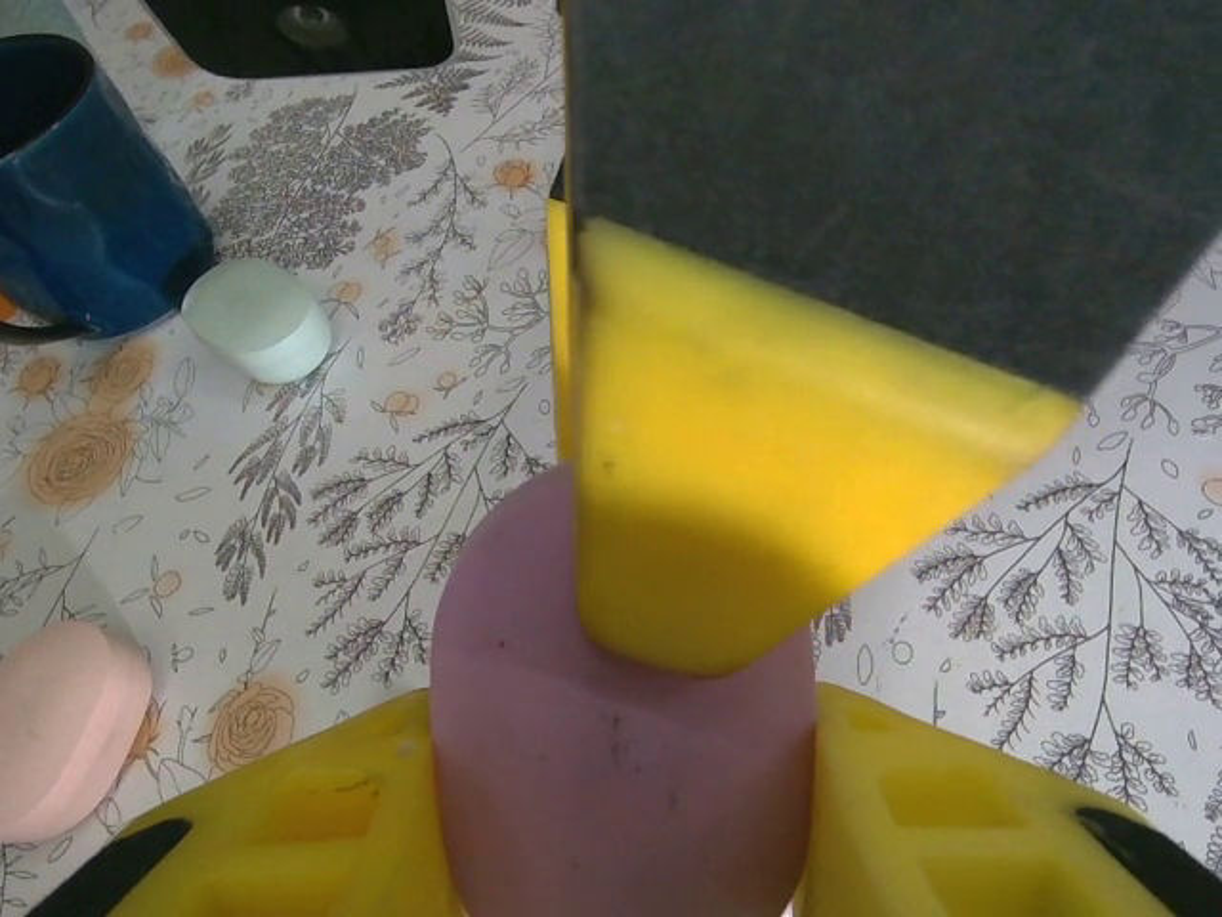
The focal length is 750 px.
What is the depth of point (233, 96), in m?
0.405
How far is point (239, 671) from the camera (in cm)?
23.3
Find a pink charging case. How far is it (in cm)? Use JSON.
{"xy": [73, 682], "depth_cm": 20.9}
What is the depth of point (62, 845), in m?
0.212
